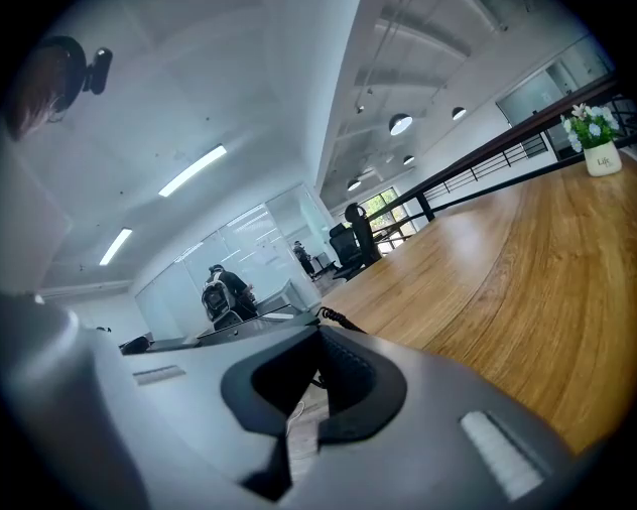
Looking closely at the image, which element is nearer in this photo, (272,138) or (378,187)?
(272,138)

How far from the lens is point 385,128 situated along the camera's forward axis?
3821 mm

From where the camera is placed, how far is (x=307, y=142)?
2.211 m

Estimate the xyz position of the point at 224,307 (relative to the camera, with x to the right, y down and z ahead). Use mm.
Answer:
(-1118, 632, 1604)

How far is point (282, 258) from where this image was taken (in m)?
3.020

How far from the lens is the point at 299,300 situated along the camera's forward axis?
296.6 cm

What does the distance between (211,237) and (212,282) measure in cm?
175.2

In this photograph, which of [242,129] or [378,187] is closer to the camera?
[242,129]

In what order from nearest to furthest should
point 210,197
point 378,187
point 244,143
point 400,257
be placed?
1. point 400,257
2. point 244,143
3. point 210,197
4. point 378,187

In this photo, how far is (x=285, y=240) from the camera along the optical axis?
303.7 centimetres

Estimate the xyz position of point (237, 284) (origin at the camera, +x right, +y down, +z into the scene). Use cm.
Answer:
(-100.1, 37.0, 174.7)

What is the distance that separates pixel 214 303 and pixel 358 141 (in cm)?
551.3

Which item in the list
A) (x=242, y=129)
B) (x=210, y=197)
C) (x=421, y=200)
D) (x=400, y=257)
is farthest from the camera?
(x=210, y=197)

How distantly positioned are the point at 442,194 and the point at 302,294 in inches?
259.19

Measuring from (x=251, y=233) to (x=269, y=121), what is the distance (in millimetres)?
2198

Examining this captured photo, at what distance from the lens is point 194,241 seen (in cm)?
280.3

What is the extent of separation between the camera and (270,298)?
1.993 m

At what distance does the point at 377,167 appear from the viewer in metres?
5.003

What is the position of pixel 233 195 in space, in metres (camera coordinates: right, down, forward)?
(-1.830, -1.281, 2.907)

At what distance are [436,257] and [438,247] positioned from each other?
75 millimetres

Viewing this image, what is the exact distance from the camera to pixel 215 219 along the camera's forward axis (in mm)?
2863

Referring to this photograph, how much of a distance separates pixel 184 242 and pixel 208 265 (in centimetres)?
81.6

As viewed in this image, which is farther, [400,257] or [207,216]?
[207,216]
